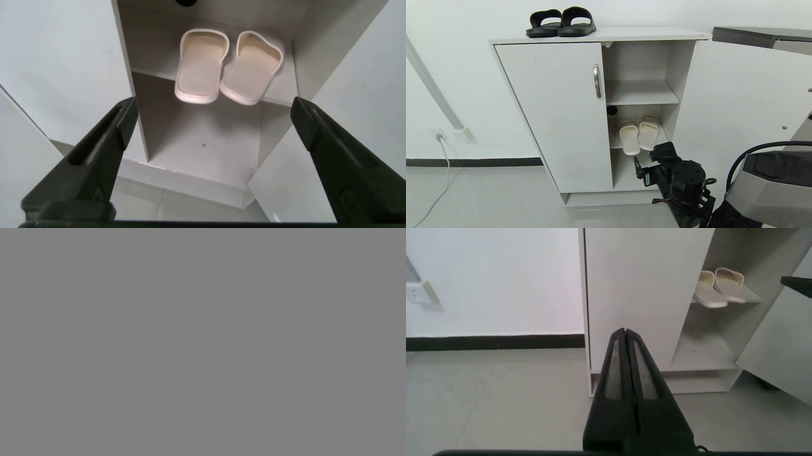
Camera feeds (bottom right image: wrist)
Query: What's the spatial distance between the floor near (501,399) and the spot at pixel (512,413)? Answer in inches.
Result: Around 3.3 inches
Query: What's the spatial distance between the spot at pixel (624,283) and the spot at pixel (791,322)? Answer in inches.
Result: Around 18.9 inches
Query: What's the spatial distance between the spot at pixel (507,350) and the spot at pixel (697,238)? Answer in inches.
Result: Around 33.7 inches
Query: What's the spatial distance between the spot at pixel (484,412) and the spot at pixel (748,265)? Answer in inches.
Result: Around 40.8 inches
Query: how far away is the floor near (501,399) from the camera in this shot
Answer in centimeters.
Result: Around 77.1 centimeters
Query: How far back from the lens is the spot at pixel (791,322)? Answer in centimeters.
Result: Around 55.5 centimeters
